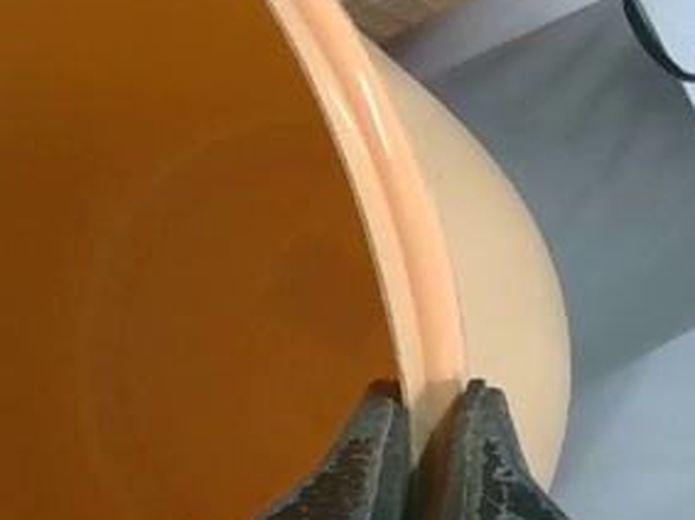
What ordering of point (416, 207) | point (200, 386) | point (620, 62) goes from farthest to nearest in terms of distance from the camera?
point (620, 62) > point (200, 386) > point (416, 207)

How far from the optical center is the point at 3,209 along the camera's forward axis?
0.23m

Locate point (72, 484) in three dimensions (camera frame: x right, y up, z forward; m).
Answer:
(-0.057, -0.047, 0.230)

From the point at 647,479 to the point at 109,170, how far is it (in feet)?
2.15

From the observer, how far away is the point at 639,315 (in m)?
0.59

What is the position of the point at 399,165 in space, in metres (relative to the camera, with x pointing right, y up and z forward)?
(0.007, 0.012, 0.131)

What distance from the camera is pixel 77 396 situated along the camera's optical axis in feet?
0.76

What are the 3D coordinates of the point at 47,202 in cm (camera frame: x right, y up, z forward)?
(-6.1, 1.2, 22.8)

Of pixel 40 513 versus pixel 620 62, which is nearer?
pixel 40 513

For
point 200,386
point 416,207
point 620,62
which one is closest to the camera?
point 416,207

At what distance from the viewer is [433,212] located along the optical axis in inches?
5.24

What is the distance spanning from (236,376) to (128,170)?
0.156ft

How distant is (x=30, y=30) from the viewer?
0.21 meters

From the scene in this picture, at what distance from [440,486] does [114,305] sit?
5.53 inches

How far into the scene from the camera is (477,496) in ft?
0.33

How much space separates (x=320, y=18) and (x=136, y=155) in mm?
96

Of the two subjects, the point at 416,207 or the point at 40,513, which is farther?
the point at 40,513

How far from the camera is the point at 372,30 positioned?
2.528ft

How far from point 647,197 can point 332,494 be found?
0.49 m

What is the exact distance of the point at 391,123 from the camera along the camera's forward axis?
132 millimetres

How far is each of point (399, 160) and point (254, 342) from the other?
0.309 ft

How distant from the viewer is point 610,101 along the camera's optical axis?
0.57 meters
